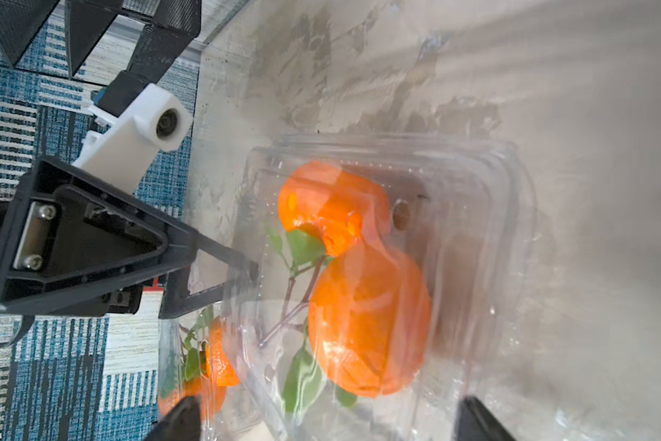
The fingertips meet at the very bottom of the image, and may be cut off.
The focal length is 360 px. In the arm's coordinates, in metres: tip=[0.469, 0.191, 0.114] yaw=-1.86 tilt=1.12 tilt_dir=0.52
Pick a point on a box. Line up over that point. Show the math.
Box: at (477, 238)
Where the gripper would land: (525, 375)
Offset right in the image ≈ -0.016 m
Offset up in the image ≈ 0.054 m
Image right, in the arm's axes = (cos(yaw), sin(yaw)) = (cos(-1.86), sin(-1.86)) = (-0.285, -0.958)
Image up, in the arm's axes = (-sin(yaw), cos(yaw)) = (0.958, -0.285)
Move = offset right × image right + offset up × image up = -0.016 × (-0.285, -0.958) + 0.054 × (0.958, -0.285) = (0.056, 0.000) m
Goal = tip + move = (0.469, 0.191) + (0.056, 0.000) = (0.525, 0.191) m
Length of the move = √(0.056² + 0.000²) = 0.056 m
Lined up before the move (within 0.02 m)? 0.056 ≥ 0.02, so no
